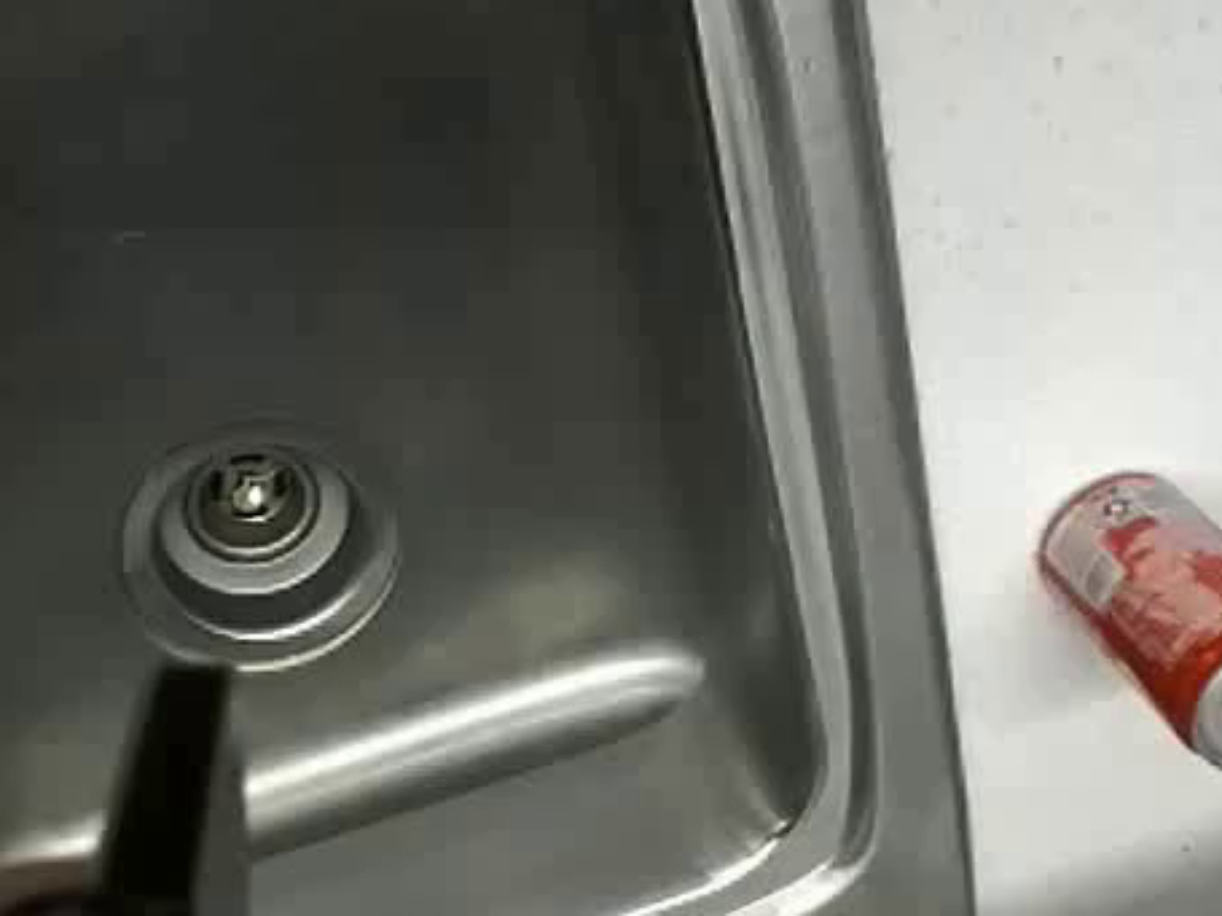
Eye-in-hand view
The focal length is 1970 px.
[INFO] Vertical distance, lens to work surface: 54 centimeters.
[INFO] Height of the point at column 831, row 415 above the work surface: 0 centimeters.
